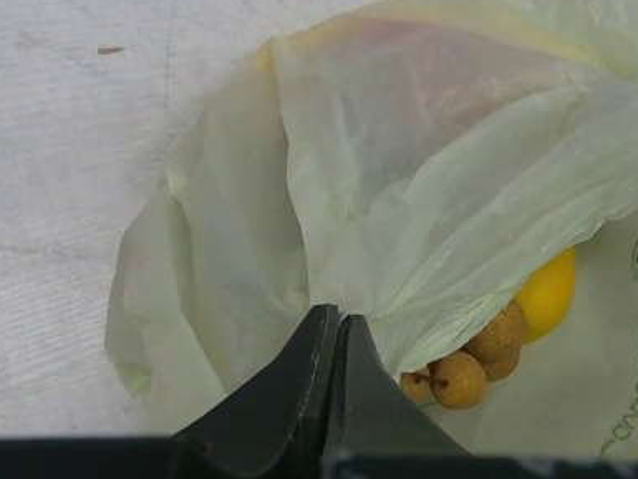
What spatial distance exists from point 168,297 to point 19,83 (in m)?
0.15

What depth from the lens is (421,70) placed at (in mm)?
232

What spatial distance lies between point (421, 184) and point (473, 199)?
0.047ft

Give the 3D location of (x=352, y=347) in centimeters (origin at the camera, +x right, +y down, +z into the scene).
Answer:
(0.6, 1.9, 11.6)

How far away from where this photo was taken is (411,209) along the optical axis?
0.17m

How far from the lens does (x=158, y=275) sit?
22.6cm

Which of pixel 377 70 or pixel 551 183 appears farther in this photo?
pixel 377 70

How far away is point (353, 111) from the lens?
0.730ft

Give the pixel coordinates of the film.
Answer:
(496, 145)

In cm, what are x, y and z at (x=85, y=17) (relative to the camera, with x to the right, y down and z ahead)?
(-11.3, -10.8, 32.5)

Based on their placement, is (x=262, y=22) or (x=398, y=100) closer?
(x=398, y=100)

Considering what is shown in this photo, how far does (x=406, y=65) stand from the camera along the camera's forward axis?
0.767 ft

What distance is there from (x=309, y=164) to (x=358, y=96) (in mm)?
32

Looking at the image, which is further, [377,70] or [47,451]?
[377,70]

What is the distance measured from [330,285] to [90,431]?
0.576 ft

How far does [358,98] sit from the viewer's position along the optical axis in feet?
0.74

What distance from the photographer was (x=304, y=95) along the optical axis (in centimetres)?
23.4

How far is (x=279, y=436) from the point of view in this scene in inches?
3.08
